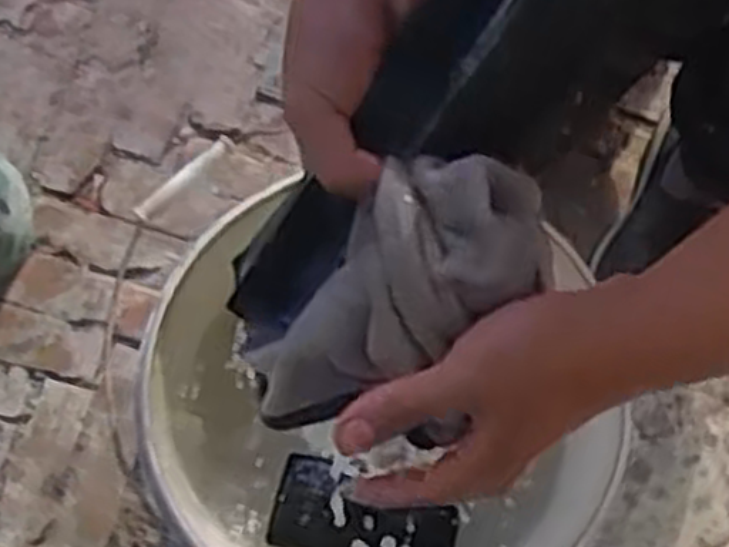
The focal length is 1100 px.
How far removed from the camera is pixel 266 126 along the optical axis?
108.8 centimetres

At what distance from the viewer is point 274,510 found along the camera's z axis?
768 mm

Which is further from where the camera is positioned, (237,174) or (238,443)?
(237,174)

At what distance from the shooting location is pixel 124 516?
1.008m

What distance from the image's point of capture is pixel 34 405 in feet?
3.369

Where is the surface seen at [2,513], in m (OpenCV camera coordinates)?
(-0.324, 0.215, 0.987)

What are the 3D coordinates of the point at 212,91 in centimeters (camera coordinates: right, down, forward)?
(-14.4, -17.1, 109.4)

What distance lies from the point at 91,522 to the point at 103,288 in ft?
0.708

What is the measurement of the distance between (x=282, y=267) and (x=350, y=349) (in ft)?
0.175

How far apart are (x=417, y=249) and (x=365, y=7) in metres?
0.104

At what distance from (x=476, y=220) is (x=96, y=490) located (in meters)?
0.653

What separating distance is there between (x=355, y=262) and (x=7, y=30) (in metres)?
0.726

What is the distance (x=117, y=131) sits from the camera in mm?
1088

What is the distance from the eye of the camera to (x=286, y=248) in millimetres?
520

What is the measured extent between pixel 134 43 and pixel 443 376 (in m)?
0.729

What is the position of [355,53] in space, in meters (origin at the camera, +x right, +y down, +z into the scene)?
(-0.003, -0.092, 0.481)

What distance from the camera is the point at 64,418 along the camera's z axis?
101.8cm

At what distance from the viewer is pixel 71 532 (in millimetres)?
986

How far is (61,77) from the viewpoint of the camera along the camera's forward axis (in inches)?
43.14
